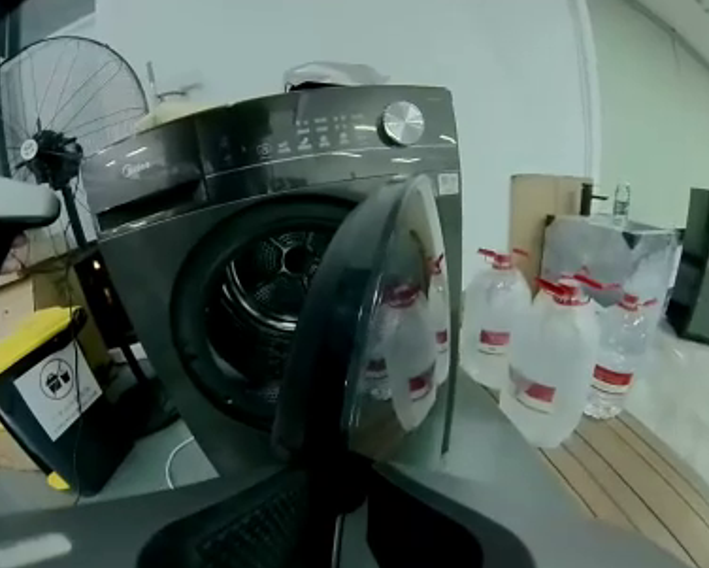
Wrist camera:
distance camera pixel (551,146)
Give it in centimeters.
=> 125.5 centimeters
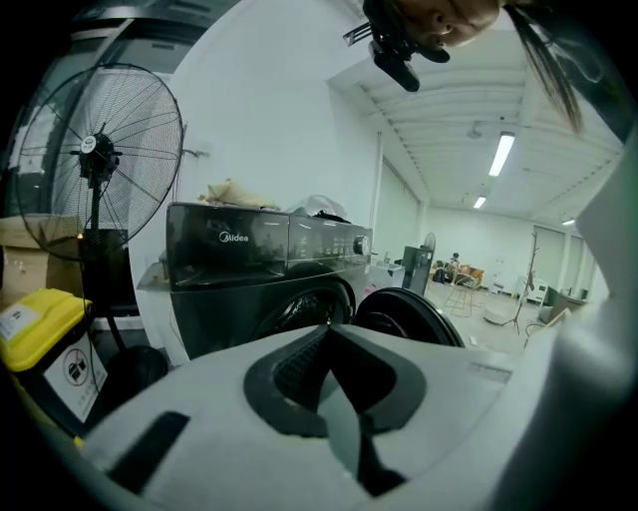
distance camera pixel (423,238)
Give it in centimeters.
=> 467.7 centimeters
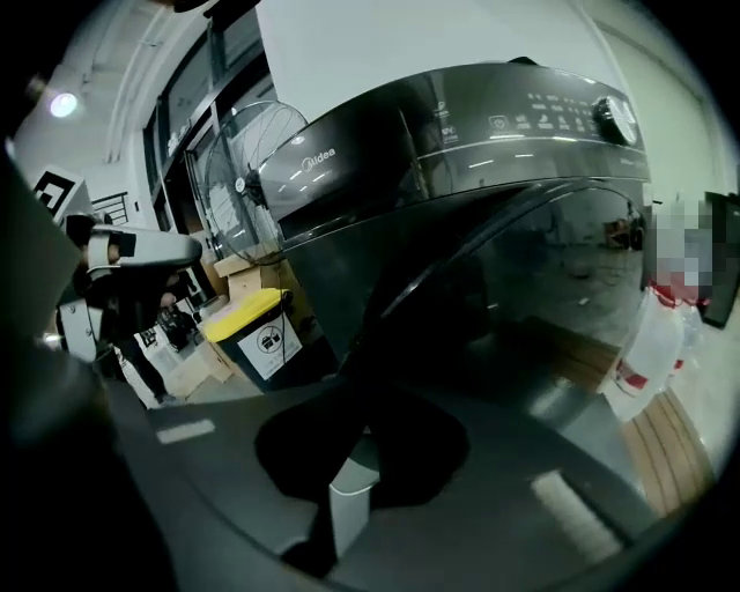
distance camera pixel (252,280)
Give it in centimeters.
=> 106.3 centimeters
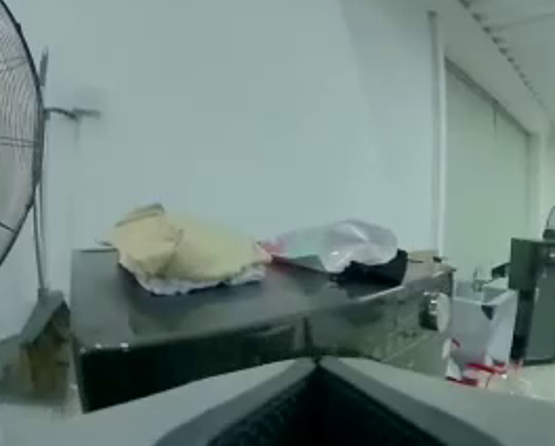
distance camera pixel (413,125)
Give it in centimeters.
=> 171.8 centimeters
